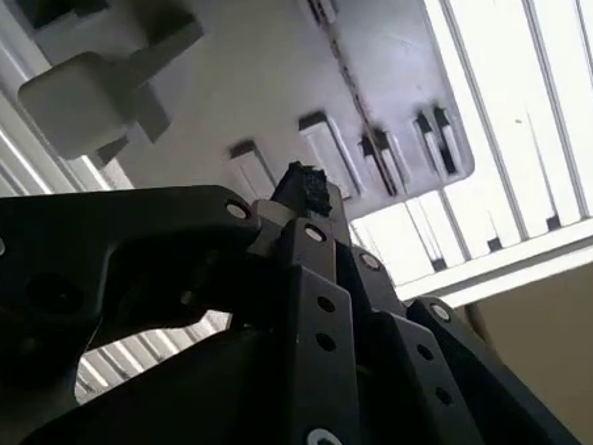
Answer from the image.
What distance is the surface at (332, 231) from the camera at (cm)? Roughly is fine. Its depth is about 13 centimeters.
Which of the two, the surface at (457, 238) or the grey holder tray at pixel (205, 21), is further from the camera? The surface at (457, 238), it's more distant.
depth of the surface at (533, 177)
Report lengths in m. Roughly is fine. It's 0.33 meters away.
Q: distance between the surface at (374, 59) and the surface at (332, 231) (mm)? It comes to 186 millimeters.
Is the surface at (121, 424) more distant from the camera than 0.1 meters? no
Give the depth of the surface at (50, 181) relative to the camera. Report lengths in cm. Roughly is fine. Maybe 35 centimeters.
